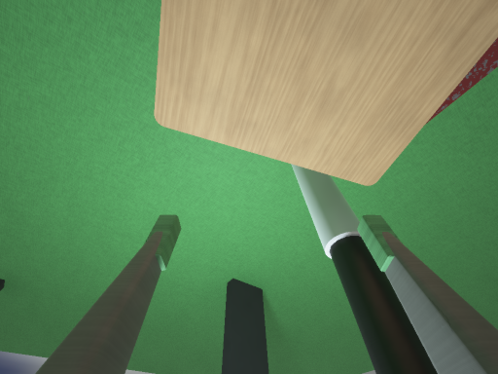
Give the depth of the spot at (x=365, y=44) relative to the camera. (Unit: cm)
I'd estimate 23.0 centimeters.

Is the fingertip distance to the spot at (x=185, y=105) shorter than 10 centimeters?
Nope.

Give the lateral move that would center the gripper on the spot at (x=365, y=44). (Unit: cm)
11.6 centimeters to the right, more or less.

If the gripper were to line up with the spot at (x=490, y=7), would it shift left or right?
Right, as far as I can tell.

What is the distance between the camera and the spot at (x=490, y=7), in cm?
The spot at (x=490, y=7) sits about 21.5 centimeters away.

